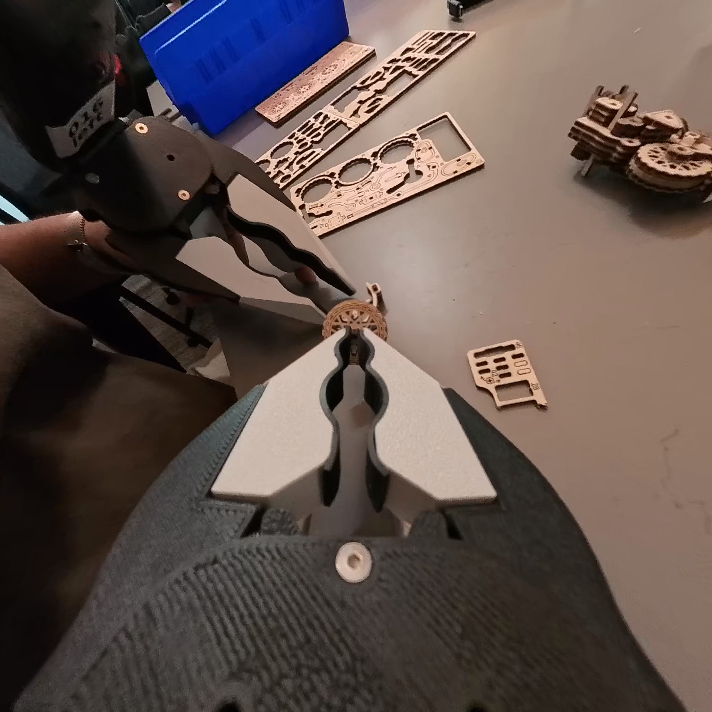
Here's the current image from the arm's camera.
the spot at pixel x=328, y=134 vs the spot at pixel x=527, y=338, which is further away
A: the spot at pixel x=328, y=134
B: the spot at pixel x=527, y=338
A
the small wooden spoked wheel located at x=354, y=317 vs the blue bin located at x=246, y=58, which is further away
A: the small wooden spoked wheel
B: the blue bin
B
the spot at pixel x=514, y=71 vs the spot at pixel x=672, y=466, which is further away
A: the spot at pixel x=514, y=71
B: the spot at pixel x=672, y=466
A
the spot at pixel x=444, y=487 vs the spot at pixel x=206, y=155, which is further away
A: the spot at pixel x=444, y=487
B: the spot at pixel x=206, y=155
B
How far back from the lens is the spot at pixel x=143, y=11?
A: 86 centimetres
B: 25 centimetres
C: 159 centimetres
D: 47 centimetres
A
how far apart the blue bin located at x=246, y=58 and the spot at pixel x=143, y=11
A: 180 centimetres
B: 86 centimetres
B
